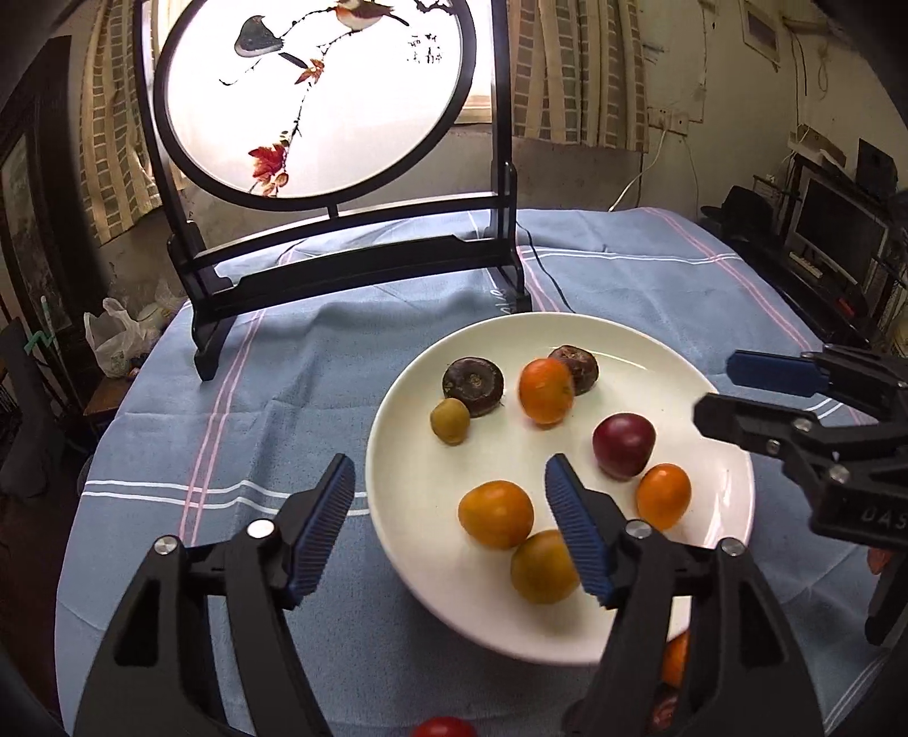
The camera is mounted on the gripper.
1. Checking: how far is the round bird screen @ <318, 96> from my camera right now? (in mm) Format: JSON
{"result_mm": 216}
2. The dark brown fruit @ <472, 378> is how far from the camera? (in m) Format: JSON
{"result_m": 0.242}
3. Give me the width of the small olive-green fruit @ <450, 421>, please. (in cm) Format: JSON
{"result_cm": 2.8}
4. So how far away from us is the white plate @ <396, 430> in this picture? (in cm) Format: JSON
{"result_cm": 21.6}
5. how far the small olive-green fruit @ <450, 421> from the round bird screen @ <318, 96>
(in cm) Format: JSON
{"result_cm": 29.4}
